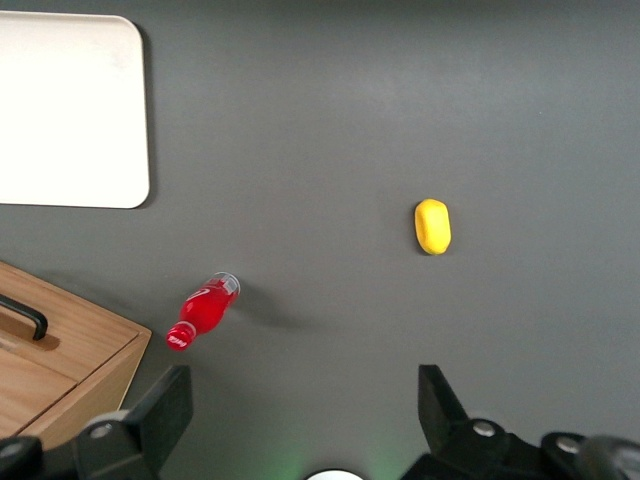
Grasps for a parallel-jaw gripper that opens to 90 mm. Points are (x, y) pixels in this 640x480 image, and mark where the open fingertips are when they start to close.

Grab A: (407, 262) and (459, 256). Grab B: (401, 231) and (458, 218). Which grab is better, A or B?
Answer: B

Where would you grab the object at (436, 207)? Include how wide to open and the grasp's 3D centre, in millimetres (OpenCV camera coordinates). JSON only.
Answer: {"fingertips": [[409, 229], [451, 221]], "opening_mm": 63, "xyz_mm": [157, -22, 573]}

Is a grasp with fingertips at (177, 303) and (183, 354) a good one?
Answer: Yes

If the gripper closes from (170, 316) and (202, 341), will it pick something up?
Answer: Yes

